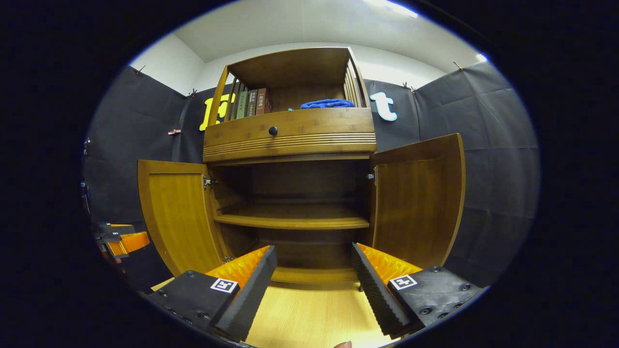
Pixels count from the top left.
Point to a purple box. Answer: Not in the image
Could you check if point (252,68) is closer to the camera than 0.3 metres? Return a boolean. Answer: False
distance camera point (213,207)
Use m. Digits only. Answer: 0.458
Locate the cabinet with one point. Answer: (290,135)
